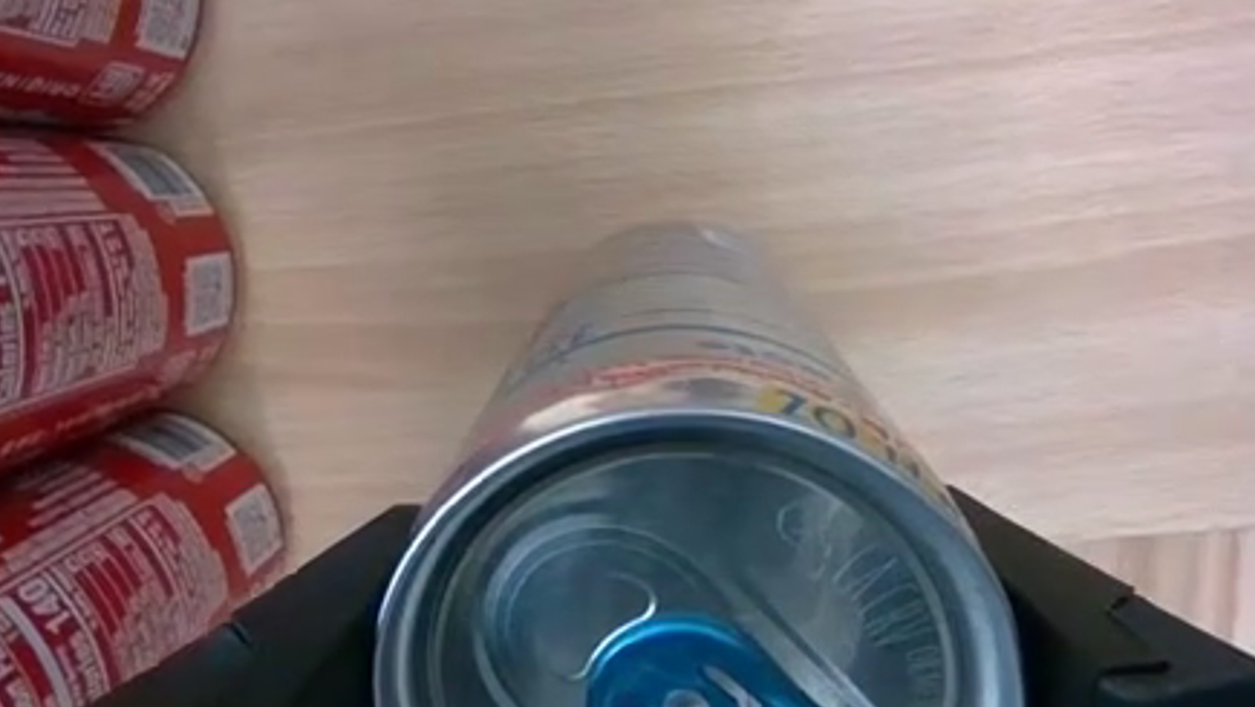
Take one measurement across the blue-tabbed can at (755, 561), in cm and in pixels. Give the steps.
True size ≈ 4.6 cm
Edges: (402, 561), (988, 561)
Apparent size = 988 − 402 = 586 px
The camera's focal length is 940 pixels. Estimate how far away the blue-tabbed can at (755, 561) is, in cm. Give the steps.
Distance from the camera = focal length × true size / apparent size = 940 × 4.6 / 586 = 7.4 cm
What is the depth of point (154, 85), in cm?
21.2
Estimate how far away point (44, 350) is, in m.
0.157
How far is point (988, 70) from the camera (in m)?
0.199
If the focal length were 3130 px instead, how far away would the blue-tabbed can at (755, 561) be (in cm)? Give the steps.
Distance from the camera = focal length × true size / apparent size = 3130 × 4.6 / 586 = 24.6 cm
